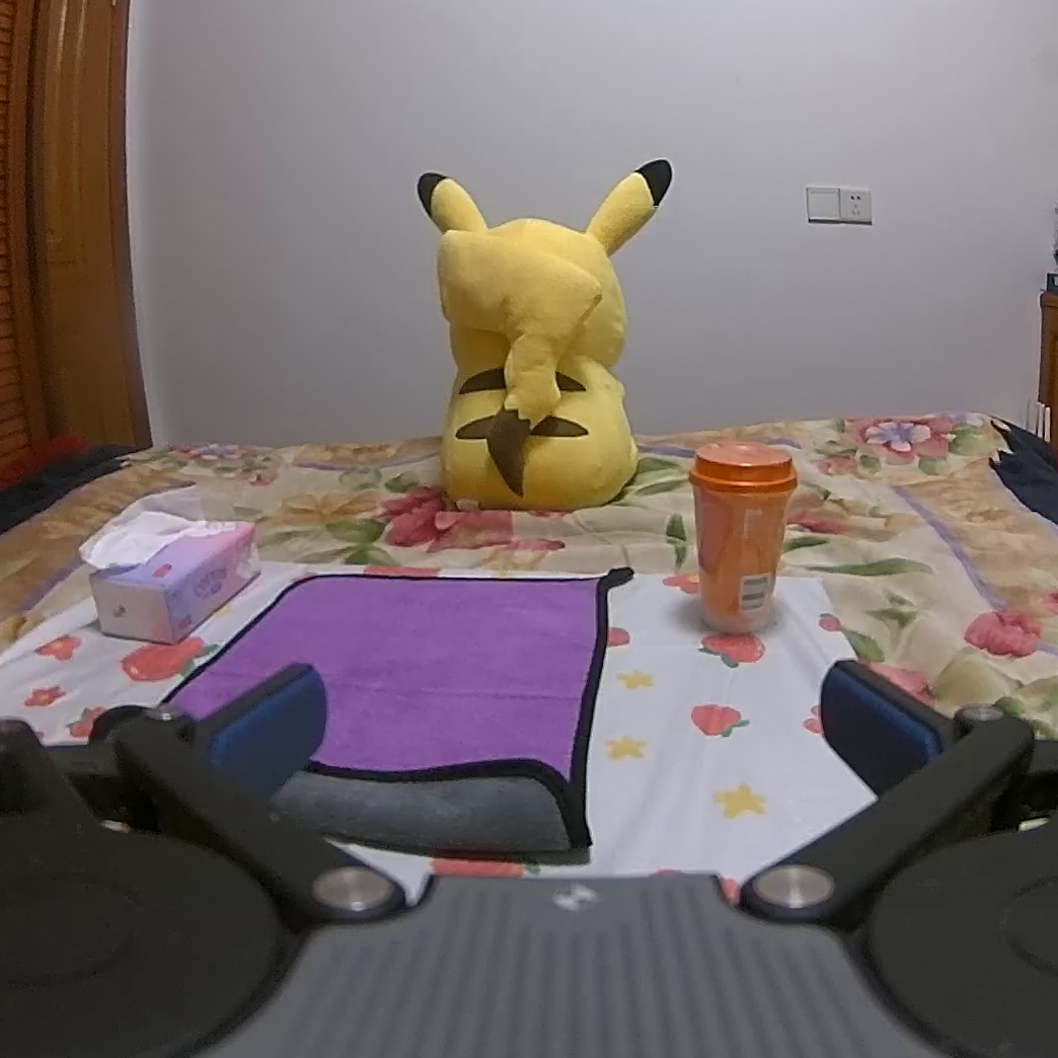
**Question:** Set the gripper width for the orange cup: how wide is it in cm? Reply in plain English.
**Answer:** Somewhere near 6.3 cm.

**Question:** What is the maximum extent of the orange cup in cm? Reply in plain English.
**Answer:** Roughly 14.3 cm at its longest.

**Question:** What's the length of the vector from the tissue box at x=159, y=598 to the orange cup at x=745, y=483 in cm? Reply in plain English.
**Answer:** Just about 46.1 cm.

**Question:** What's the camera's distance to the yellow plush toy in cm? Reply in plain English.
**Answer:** The camera is 85.9 cm from the yellow plush toy.

